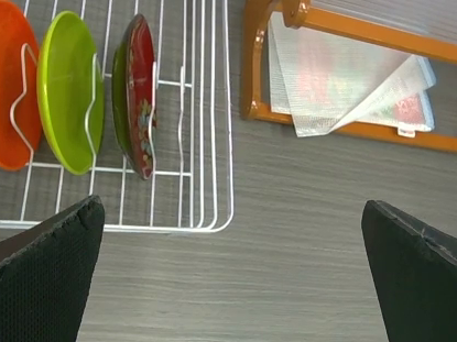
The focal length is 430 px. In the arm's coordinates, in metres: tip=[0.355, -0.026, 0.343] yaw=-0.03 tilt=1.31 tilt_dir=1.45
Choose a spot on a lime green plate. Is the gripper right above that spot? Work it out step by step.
Lime green plate: pixel (65, 66)
Spot straight below the gripper: (138, 295)
Gap right in the picture ≈ -0.090 m
Gap up in the picture ≈ 0.179 m
Picture right, in the arm's axes = (cos(yaw), sin(yaw)) = (cos(-0.03), sin(-0.03)) = (1.000, -0.030)
Picture up, in the arm's axes = (-sin(yaw), cos(yaw)) = (0.030, 1.000)
Move = gap right * picture right + gap up * picture up = -0.090 * (1.000, -0.030) + 0.179 * (0.030, 1.000) = (-0.085, 0.182) m
New position = tip + move = (0.355, -0.026) + (-0.085, 0.182) = (0.270, 0.156) m
Length of the move = sqrt((-0.085)^2 + 0.182^2) = 0.201 m
Lined up (within 0.02 m)? 0.201 >= 0.02, so no
